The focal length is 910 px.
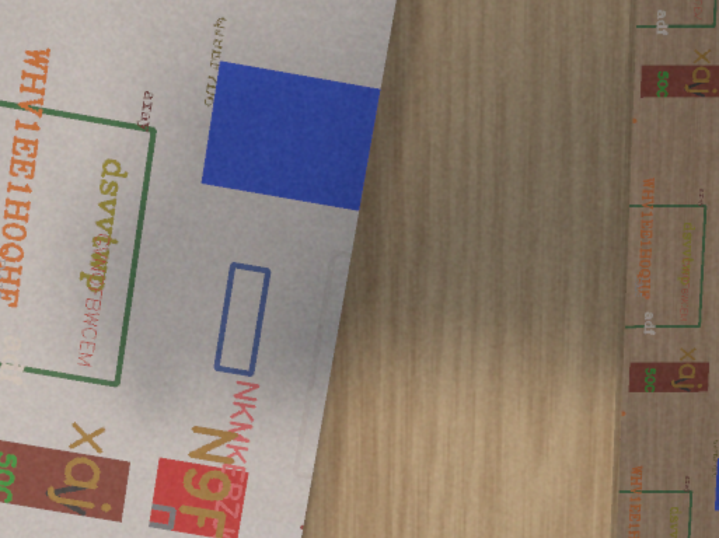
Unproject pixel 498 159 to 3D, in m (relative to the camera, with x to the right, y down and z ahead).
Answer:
(0.027, -0.021, 0.180)

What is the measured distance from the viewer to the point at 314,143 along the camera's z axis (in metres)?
0.168

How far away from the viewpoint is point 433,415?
18.5 centimetres

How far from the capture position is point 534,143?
0.589ft

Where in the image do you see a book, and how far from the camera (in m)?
(97, 224), 0.168 m

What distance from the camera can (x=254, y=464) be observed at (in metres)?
0.175

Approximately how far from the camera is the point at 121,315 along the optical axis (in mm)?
171

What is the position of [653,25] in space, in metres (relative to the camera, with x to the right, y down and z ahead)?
(0.294, -0.243, 0.925)

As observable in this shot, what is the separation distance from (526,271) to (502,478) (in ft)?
0.141

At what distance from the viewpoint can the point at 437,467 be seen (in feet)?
0.613

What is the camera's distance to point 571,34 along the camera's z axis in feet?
0.581

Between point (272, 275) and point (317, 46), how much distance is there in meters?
0.042

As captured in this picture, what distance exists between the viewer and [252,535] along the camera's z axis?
0.578 ft
